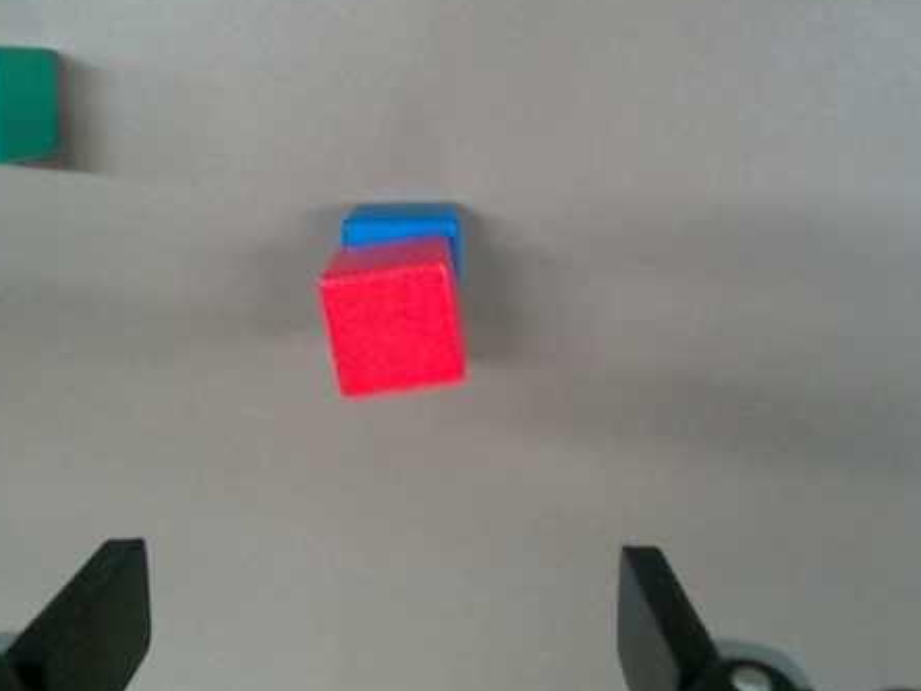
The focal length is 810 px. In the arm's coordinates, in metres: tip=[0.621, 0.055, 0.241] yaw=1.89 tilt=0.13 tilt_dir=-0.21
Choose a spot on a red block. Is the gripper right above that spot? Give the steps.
Red block: at (386, 291)
Where the gripper would land: (437, 342)
Offset right in the picture ≈ -0.020 m
Offset up in the picture ≈ 0.020 m
Picture right, in the arm's axes = (cos(yaw), sin(yaw)) = (cos(1.89), sin(1.89)) = (-0.314, 0.949)
Picture up, in the arm's axes = (-sin(yaw), cos(yaw)) = (-0.949, -0.314)
Move = offset right · picture right + offset up · picture up = -0.020 · (-0.314, 0.949) + 0.020 · (-0.949, -0.314) = (-0.013, -0.025) m
Goal = tip + move = (0.621, 0.055) + (-0.013, -0.025) = (0.608, 0.030) m
Length of the move = √((-0.013)² + (-0.025)²) = 0.028 m
Lined up (within 0.02 m)? 0.028 ≥ 0.02, so no
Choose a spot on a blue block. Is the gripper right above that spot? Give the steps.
Blue block: at (378, 223)
Where the gripper would land: (437, 342)
Offset right in the picture ≈ -0.028 m
Offset up in the picture ≈ 0.039 m
Picture right, in the arm's axes = (cos(yaw), sin(yaw)) = (cos(1.89), sin(1.89)) = (-0.314, 0.949)
Picture up, in the arm's axes = (-sin(yaw), cos(yaw)) = (-0.949, -0.314)
Move = offset right · picture right + offset up · picture up = -0.028 · (-0.314, 0.949) + 0.039 · (-0.949, -0.314) = (-0.028, -0.039) m
Goal = tip + move = (0.621, 0.055) + (-0.028, -0.039) = (0.593, 0.016) m
Length of the move = √((-0.028)² + (-0.039)²) = 0.048 m
Lined up (within 0.02 m)? 0.048 ≥ 0.02, so no
